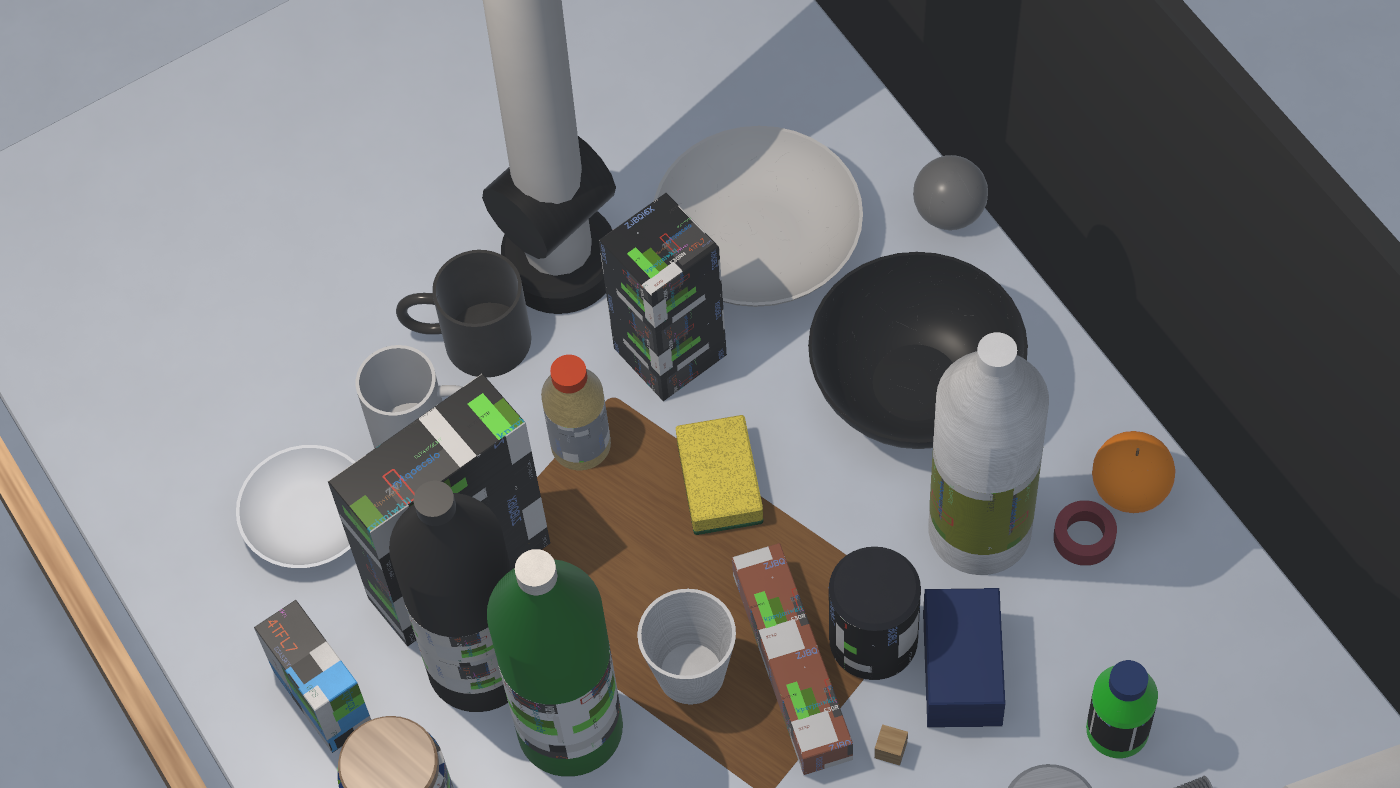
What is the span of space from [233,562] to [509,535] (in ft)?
0.83

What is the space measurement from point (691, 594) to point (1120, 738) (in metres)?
0.36

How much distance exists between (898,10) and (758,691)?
91.2 cm

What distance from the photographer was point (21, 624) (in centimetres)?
325.3

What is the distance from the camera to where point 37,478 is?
10.958 ft

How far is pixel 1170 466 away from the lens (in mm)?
2436

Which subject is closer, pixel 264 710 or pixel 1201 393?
pixel 264 710

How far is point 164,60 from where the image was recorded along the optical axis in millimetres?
3612

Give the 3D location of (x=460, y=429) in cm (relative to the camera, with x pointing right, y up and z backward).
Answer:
(-18.9, -2.8, -228.6)

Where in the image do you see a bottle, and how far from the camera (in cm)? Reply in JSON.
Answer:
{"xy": [556, 664], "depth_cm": 217.8}

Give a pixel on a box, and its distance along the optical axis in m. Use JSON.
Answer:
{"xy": [456, 456], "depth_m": 2.274}

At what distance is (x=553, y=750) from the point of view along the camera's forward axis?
2331 mm

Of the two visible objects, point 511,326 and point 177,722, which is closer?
point 511,326

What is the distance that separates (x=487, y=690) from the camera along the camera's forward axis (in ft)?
7.79

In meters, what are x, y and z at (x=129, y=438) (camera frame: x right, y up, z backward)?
(-0.501, -0.039, -2.548)

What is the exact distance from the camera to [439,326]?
2.56 meters

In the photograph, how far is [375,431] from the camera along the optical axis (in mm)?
2474

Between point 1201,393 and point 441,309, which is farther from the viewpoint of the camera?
point 1201,393

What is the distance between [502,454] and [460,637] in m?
0.15
